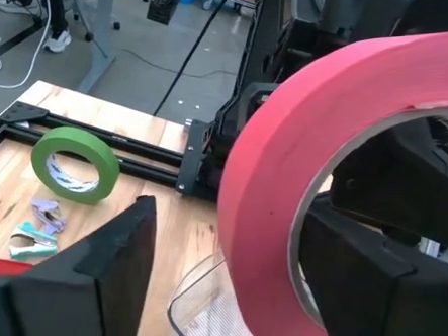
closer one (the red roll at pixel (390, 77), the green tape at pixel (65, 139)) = The red roll
